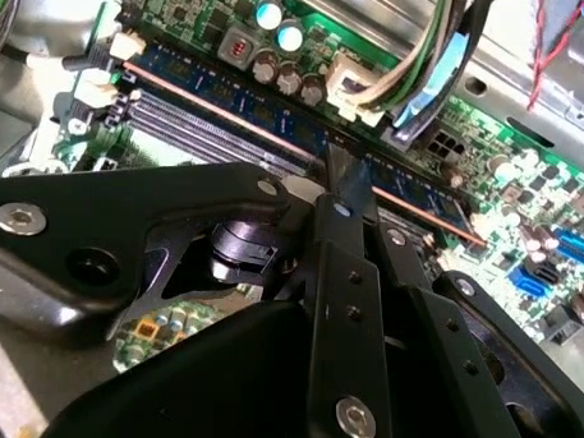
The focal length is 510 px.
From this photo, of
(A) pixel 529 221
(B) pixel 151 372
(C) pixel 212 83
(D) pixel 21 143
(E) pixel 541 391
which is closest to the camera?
(B) pixel 151 372

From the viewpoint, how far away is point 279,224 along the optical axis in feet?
0.366

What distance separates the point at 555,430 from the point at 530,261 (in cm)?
14.7

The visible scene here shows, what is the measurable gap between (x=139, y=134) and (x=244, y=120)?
0.177 feet

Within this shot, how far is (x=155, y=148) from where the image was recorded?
0.645 feet

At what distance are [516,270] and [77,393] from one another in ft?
0.683

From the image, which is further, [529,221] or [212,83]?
[529,221]

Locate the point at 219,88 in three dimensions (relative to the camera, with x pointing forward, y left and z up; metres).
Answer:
(0.163, 0.024, 0.042)

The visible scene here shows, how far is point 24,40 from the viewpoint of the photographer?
182 millimetres

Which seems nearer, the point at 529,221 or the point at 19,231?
the point at 19,231

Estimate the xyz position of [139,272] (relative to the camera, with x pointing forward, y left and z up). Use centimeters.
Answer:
(7.4, 2.2, -0.8)

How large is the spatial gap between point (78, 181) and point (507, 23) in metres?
0.166

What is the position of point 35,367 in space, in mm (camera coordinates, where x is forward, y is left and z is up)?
(65, 32, -18)

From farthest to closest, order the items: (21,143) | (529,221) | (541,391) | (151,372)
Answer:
1. (529,221)
2. (21,143)
3. (541,391)
4. (151,372)

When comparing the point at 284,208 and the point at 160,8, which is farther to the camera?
the point at 160,8

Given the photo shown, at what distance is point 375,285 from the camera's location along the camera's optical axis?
0.302 feet

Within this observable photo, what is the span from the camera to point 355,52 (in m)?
0.176

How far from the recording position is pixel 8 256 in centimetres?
6.5

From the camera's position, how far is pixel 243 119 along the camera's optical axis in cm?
16.0

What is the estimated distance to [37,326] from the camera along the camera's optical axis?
0.219 feet

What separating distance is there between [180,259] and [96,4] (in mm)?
117

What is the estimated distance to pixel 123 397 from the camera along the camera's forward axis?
2.38 inches
